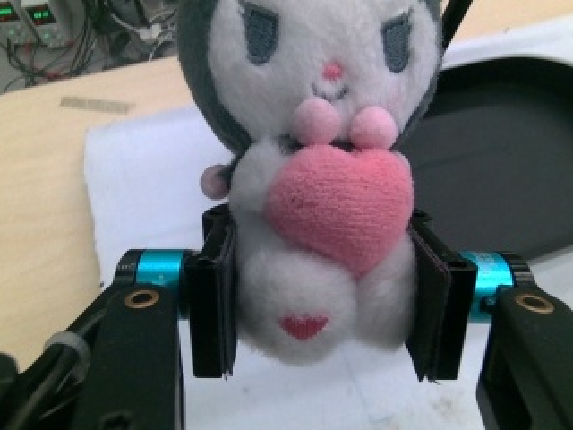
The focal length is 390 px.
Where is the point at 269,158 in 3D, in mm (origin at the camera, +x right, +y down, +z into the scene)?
(-3, -10, 71)

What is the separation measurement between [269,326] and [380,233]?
29mm

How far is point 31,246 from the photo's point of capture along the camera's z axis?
0.273 m

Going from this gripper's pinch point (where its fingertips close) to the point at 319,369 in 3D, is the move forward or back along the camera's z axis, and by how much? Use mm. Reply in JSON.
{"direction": "forward", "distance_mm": 112}

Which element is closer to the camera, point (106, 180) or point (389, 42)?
point (389, 42)

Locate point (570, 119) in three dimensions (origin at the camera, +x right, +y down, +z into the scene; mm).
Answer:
(230, -78, 320)

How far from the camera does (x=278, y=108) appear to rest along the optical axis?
6.8cm

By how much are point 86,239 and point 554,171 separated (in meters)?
0.349

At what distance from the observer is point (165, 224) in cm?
26.8

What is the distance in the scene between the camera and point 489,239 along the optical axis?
0.267 meters

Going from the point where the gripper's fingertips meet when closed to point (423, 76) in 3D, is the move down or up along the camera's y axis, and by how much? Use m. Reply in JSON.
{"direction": "up", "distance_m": 0.034}

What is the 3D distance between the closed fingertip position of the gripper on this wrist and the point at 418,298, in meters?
0.039

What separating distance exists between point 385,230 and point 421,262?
17mm

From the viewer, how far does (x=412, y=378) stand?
0.226 meters

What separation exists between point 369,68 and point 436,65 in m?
0.017

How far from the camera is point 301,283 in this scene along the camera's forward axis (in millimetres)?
73

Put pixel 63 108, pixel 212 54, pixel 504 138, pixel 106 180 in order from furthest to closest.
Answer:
1. pixel 63 108
2. pixel 504 138
3. pixel 106 180
4. pixel 212 54

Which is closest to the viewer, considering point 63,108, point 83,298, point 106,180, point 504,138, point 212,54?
point 212,54

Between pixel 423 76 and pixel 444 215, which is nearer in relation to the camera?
pixel 423 76

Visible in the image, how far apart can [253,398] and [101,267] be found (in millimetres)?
130

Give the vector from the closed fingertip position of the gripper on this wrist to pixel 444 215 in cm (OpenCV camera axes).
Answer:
(10.4, -0.7, 16.1)

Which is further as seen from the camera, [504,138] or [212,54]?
[504,138]

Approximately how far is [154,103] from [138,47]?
106.6 cm

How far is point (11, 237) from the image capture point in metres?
0.276

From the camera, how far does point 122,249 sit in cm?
26.0

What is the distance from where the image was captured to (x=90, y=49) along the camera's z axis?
48.64 inches

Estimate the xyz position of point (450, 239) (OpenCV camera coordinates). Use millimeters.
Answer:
(111, 16, 267)
